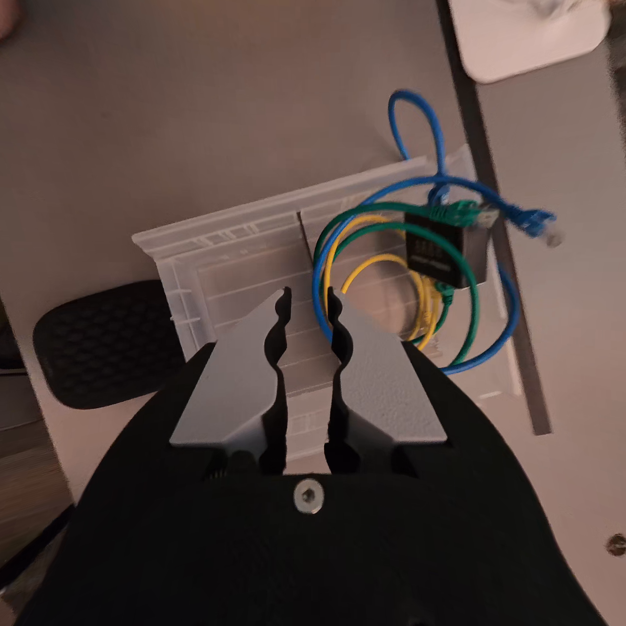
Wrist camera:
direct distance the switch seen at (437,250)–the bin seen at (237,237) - 187mm
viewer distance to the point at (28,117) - 296mm
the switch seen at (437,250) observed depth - 234mm
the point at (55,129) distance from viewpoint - 298mm
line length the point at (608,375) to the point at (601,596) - 340mm
